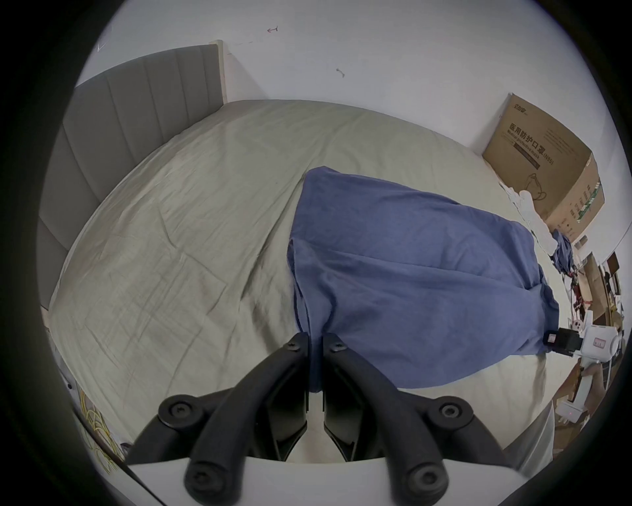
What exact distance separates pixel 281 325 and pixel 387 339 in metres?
0.109

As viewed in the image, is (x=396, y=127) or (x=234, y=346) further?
(x=396, y=127)

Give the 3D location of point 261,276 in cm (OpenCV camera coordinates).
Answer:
(-6.1, 2.6, 20.4)

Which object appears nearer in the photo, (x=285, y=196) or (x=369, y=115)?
(x=285, y=196)

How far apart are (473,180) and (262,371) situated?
72.5 cm

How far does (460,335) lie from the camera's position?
0.171 meters

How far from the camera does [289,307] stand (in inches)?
7.41

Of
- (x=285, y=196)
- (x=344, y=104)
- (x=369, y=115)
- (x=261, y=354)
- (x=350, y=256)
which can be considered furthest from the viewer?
(x=344, y=104)

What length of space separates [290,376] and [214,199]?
0.287m

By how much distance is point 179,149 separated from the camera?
37.2 centimetres

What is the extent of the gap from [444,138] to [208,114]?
113.5 cm

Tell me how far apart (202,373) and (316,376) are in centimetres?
13.3

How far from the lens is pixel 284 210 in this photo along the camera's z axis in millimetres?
262

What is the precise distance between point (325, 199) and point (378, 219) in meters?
0.085

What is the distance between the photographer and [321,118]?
526 millimetres

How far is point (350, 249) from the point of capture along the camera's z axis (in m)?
0.230

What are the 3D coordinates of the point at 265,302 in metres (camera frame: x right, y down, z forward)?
(-0.054, 0.051, 0.188)

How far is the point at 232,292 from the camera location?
0.189 metres

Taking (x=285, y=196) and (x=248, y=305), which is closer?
(x=248, y=305)

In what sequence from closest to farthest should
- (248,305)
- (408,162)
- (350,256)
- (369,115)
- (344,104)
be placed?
(248,305) < (350,256) < (408,162) < (369,115) < (344,104)

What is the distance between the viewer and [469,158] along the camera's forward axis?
0.580 metres

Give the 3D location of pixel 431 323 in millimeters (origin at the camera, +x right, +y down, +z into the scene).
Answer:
(132, 81, 180)

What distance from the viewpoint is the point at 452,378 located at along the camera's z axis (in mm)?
144
